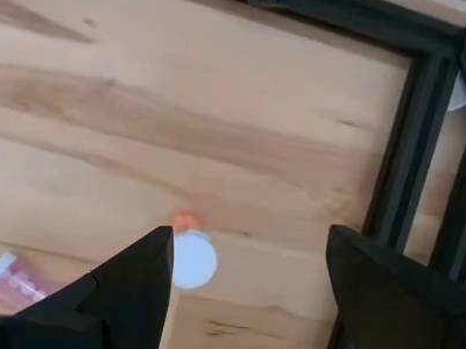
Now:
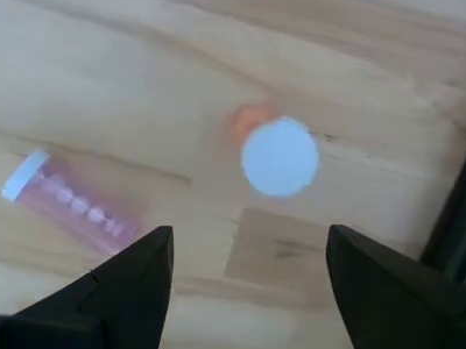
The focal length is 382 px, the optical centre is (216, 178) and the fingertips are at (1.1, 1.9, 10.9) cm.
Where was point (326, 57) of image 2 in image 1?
[239, 174]
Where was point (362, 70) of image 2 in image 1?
[268, 183]
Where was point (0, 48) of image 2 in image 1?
out of view
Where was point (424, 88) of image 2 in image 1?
[316, 195]
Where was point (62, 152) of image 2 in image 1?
[27, 253]
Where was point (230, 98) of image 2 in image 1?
[164, 207]
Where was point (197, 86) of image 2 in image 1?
[138, 199]
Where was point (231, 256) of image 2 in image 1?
[170, 338]
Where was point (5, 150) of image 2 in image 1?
out of view
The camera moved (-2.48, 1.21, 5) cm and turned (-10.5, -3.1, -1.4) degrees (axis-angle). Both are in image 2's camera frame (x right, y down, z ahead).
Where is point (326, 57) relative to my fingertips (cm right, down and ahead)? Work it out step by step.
Same point in image 1: (239, 174)
Lens distortion: small
Corrected for the turn = (239, 174) rotated by (10.5, 3.1, 1.4) degrees = (261, 104)
Shift in x = 261 - 326 = -65 px
Pixels from centre = 261 - 216 = 45 px
Depth = (focal length × move right - pixels from centre × move ahead) / shift = (382 × (-2.48) - 45 × 5) / (-65) = (-947.36 - 225) / (-65) = -1172.36 / (-65) = 18.0 cm
Right of the camera = (x - centre x) × depth / focal length = (326 - 216) × 18.0 / 382 = 5.2 cm
Down from the camera = (y - centre y) × depth / focal length = (57 - 178) × 18.0 / 382 = -5.7 cm
Offset = (right, down, depth) - fingertips = (5.2, -5.7, 18.0) - (1.1, 1.9, 10.9) = (4.1, -7.6, 7.1) cm
Is that point where the fingertips would close? no
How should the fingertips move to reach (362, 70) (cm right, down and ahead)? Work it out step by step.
Same point in image 1: (268, 183)
Lens distortion: small
Corrected for the turn = (268, 183) rotated by (10.5, 3.1, 1.4) degrees = (291, 114)
Shift in x = 291 - 362 = -71 px
Pixels from centre = 291 - 216 = 75 px
Depth = (focal length × move right - pixels from centre × move ahead) / shift = (382 × (-2.48) - 75 × 5) / (-71) = (-947.36 - 375) / (-71) = -1322.36 / (-71) = 18.6 cm
Right of the camera = (x - centre x) × depth / focal length = (362 - 216) × 18.6 / 382 = 7.1 cm
Down from the camera = (y - centre y) × depth / focal length = (70 - 178) × 18.6 / 382 = -5.3 cm
Offset = (right, down, depth) - fingertips = (7.1, -5.3, 18.6) - (1.1, 1.9, 10.9) = (6.0, -7.2, 7.7) cm
Is that point where the fingertips would close? no
